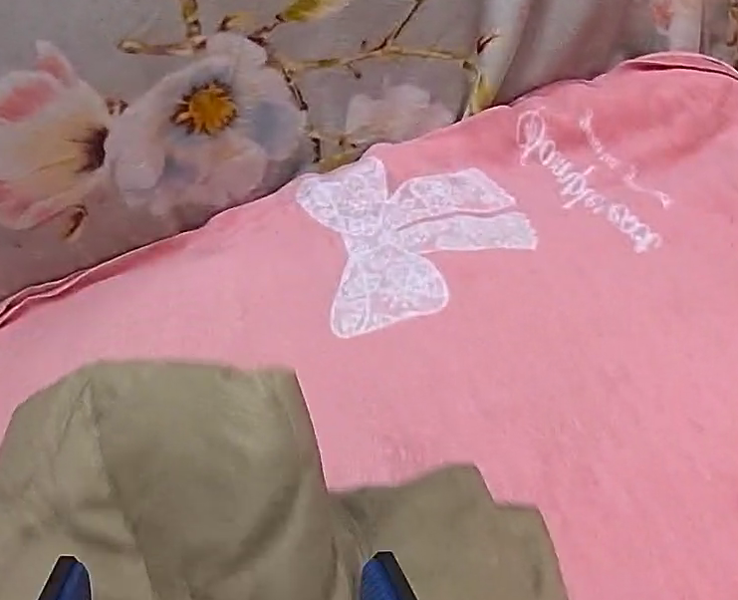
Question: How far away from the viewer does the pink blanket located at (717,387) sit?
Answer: around 37.7 cm

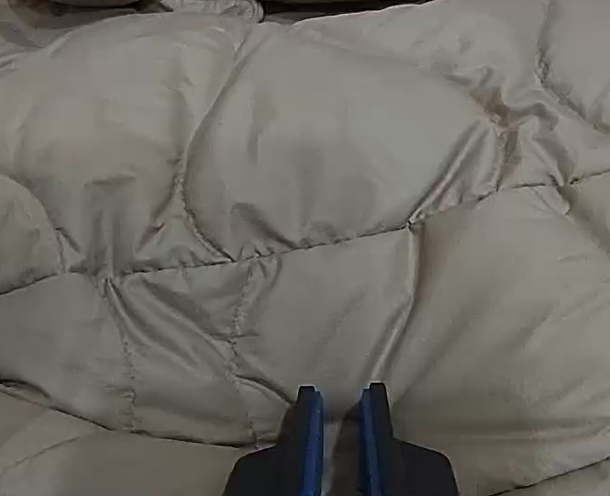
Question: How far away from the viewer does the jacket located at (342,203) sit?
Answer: around 13.2 cm

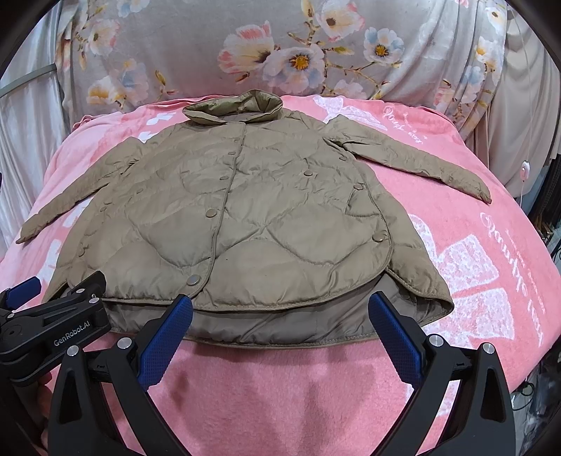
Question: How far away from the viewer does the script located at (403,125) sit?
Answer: around 61.4 cm

